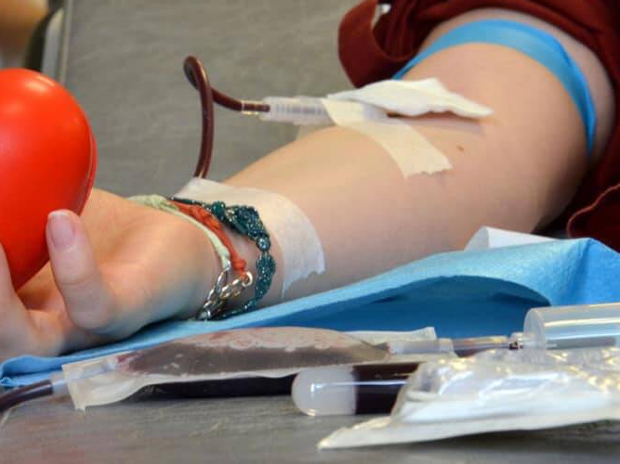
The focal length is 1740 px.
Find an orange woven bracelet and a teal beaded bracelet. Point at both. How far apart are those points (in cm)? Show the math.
Orange woven bracelet: pixel (216, 230), depth ≈ 59.1 cm
Teal beaded bracelet: pixel (250, 232), depth ≈ 60.2 cm
Gap across the image ≈ 1.2 cm
Depth gap = 60.2 − 59.1 = 1.1 cm
Straight-line distance = √(gap across the image² + depth gap²) = √(1.2² + 1.1²) = 1.6 cm
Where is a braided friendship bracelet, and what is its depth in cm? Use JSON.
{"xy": [222, 251], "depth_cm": 58.5}
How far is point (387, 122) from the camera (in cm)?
70.3
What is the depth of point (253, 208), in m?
0.613
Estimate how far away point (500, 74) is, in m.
0.727
